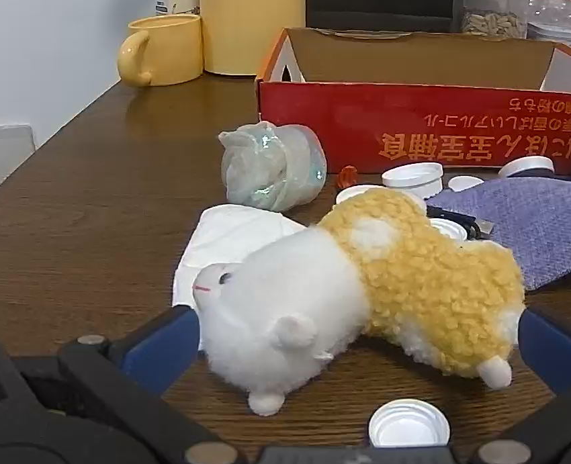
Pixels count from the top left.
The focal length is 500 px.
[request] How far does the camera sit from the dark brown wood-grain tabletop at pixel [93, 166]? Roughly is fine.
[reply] About 40 cm
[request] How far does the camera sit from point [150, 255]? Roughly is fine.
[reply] About 29 cm
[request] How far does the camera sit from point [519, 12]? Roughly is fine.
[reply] About 64 cm
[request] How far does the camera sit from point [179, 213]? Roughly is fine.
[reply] About 33 cm
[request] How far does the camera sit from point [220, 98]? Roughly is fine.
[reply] About 54 cm
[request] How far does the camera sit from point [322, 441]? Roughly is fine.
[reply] About 18 cm
